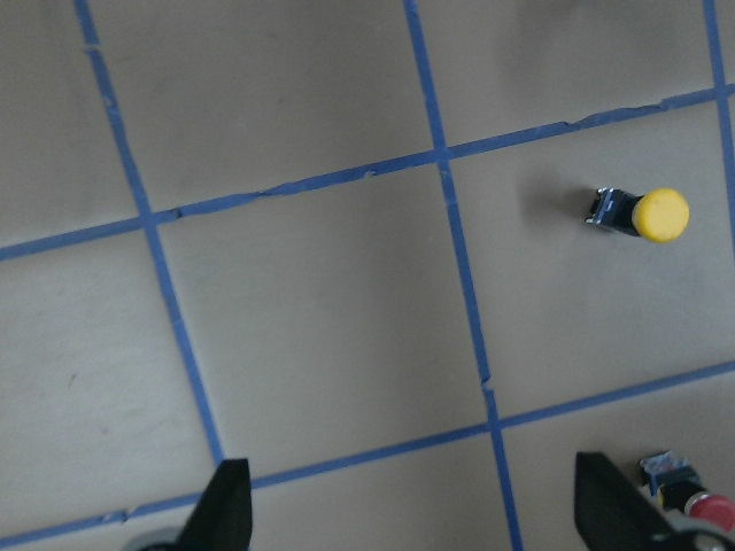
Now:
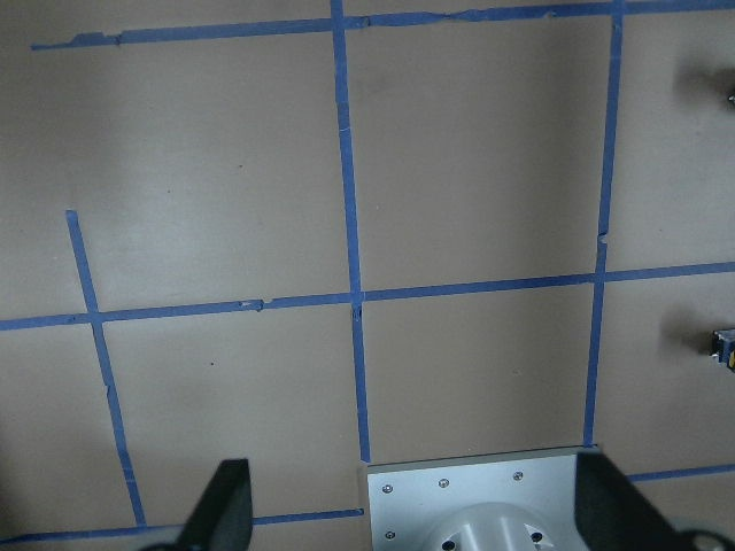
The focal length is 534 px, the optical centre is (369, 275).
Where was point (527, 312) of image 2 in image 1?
[423, 476]
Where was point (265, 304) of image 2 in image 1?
[129, 514]
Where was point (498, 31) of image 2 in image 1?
[320, 198]
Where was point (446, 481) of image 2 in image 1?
out of view
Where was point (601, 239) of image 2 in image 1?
[485, 386]
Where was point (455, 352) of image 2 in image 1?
[353, 532]
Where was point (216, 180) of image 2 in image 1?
[51, 397]
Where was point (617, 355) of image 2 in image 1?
[536, 504]
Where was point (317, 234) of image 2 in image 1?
[171, 433]
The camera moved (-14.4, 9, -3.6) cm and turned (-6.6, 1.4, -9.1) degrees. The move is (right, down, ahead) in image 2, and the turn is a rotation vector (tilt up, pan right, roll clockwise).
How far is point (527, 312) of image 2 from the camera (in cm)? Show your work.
Match in image 1: (423, 476)
Lens distortion: small
With the camera's turn undone = (423, 476) rotated by (6.6, -1.4, 9.1) degrees = (382, 413)
Parallax in x = 382 − 527 = -145 px
Pixels from centre = 382 − 369 = 13 px
Depth = (focal length × move right − pixels from centre × move ahead) ÷ parallax = (534 × (-14.4) − 13 × (-3.6)) ÷ (-145) = (-7689.6 − (-46.8)) ÷ (-145) = -7642.8 ÷ (-145) = 52.7 cm
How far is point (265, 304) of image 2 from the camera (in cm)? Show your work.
Match in image 1: (129, 514)
Lens distortion: small
With the camera's turn undone = (129, 514) rotated by (6.6, -1.4, 9.1) degrees = (94, 406)
Parallax in x = 94 − 265 = -171 px
Pixels from centre = 94 − 369 = -275 px
Depth = (focal length × move right − pixels from centre × move ahead) ÷ parallax = (534 × (-14.4) − (-275) × (-3.6)) ÷ (-171) = (-7689.6 − 990) ÷ (-171) = -8679.6 ÷ (-171) = 50.8 cm
